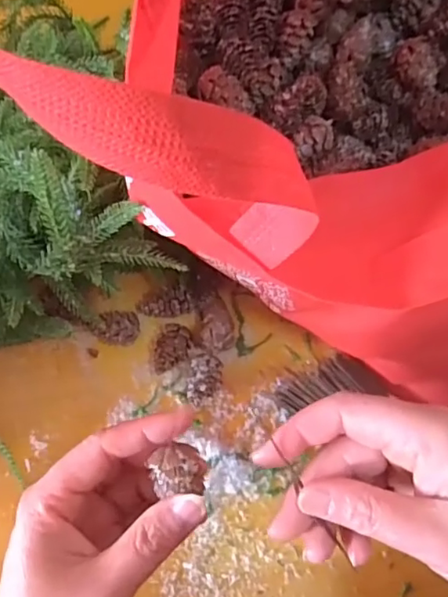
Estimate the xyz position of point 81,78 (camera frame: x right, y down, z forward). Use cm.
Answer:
(-3.3, -5.0, 13.5)

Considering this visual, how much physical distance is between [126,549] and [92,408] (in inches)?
6.32

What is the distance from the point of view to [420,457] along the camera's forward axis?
22.1 centimetres

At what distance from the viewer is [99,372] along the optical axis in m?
0.376

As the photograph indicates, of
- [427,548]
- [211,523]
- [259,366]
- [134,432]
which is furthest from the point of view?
[259,366]

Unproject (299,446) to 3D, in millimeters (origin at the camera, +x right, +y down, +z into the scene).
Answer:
(30, 61, 235)

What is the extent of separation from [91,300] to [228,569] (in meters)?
0.193

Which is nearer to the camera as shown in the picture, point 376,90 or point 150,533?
point 150,533

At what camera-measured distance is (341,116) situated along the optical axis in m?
0.369

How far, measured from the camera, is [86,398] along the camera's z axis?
0.369 metres

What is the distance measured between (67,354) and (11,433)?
0.063m

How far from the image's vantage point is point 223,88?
13.52 inches

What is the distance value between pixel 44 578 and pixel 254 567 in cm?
16.1

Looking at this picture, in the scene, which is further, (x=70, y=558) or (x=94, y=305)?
(x=94, y=305)

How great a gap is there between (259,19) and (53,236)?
190 mm

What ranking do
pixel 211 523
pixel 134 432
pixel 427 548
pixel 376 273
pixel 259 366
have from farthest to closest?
pixel 259 366, pixel 211 523, pixel 376 273, pixel 134 432, pixel 427 548

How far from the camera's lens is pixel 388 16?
0.403 meters

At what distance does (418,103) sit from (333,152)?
0.223 ft

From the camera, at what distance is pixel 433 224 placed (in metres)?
0.273

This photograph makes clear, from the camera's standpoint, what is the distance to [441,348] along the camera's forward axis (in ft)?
1.114

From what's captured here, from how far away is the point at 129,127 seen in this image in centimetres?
14.3

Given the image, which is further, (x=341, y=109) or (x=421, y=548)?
(x=341, y=109)

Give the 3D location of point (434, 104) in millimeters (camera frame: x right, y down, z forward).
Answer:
(128, -118, 385)
